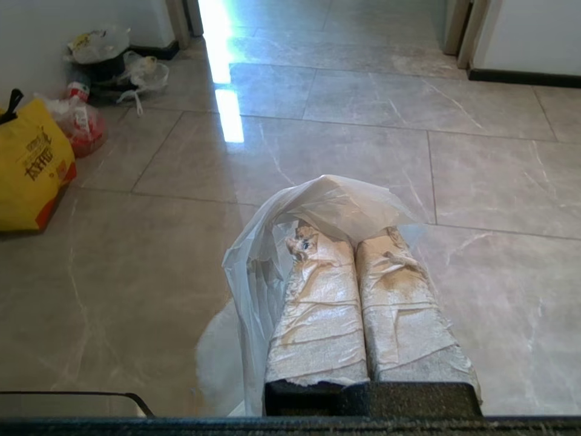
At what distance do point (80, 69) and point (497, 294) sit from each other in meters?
1.434

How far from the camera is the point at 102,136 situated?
1246 mm

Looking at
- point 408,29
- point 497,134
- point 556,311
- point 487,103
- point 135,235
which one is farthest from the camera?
point 408,29

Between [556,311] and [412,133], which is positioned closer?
[556,311]

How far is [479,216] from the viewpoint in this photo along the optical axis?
3.267ft

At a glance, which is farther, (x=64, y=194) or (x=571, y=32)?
(x=571, y=32)

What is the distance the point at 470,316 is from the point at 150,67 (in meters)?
1.280

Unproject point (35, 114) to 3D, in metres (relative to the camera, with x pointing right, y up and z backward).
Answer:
(-0.629, 0.255, -0.996)

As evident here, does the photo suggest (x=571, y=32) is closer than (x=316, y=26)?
Yes

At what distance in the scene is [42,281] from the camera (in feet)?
2.990

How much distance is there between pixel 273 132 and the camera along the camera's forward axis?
1.269 meters

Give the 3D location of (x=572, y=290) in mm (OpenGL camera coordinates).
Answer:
(637, -163, -837)

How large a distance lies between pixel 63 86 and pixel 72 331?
889 millimetres

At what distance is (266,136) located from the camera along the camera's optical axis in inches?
49.58

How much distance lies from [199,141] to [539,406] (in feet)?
3.620

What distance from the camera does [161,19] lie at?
1.560 meters

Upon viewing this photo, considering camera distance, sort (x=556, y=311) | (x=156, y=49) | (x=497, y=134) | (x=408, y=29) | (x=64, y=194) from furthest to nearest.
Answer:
(x=408, y=29) → (x=156, y=49) → (x=497, y=134) → (x=64, y=194) → (x=556, y=311)

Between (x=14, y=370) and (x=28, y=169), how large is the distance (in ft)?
1.503

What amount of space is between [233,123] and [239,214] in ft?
1.358

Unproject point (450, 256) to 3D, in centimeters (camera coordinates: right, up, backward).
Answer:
(38.4, -9.2, -91.5)

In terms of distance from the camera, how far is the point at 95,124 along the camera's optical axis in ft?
3.948

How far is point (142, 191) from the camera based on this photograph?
110.5cm

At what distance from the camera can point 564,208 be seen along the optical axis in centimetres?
100.4
